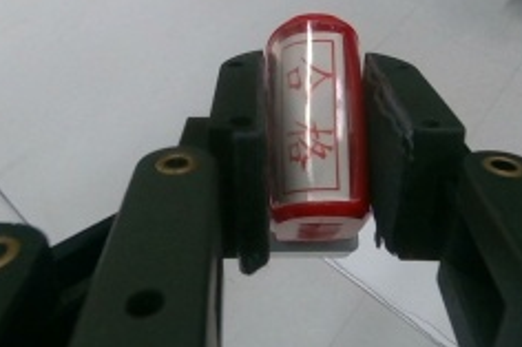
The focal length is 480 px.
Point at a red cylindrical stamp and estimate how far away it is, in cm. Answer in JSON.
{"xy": [317, 175], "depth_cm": 10.0}
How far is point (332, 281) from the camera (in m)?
0.25
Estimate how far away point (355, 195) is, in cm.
10.1
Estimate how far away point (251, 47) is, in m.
0.36
